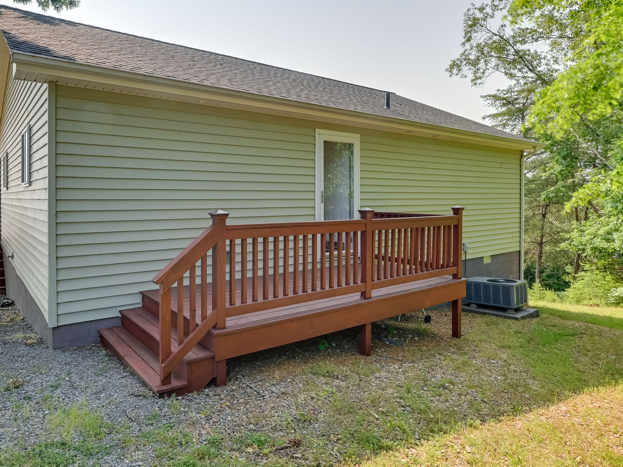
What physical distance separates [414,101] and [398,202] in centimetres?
561

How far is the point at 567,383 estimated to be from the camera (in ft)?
15.1

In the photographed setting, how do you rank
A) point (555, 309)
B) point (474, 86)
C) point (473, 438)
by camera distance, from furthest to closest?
point (474, 86), point (555, 309), point (473, 438)

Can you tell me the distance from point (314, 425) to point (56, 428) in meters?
2.03

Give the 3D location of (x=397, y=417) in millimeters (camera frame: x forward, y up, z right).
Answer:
(3480, -1522, 640)

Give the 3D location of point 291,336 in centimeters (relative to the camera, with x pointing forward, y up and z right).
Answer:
(403, -106, -28)

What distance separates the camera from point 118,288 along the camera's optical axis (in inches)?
172

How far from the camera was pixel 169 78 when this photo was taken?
4122 mm

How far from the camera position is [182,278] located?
10.0 feet

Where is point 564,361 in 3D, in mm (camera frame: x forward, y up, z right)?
(5323, -1481, 2877)

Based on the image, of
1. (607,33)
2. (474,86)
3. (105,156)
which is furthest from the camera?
(474,86)

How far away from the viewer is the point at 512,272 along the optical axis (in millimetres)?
11613

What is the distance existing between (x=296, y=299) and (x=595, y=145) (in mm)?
18396

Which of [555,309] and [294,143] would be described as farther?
[555,309]

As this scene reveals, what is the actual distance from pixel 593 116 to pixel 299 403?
566 cm

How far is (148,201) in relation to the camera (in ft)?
14.7

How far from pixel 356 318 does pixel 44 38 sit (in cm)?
520

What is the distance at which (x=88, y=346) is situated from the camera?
4190mm

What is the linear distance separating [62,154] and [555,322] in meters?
7.98

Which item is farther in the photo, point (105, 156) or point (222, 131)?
point (222, 131)

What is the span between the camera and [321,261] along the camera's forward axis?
13.7ft

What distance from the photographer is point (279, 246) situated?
5912mm
